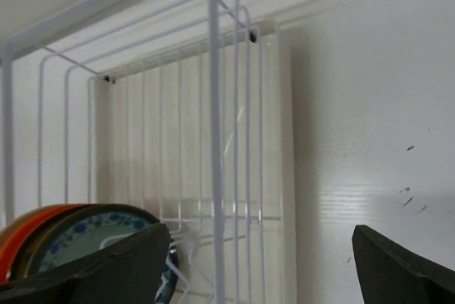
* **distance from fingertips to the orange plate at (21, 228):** 0.314 m.
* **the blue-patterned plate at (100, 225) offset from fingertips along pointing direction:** 0.105 m.
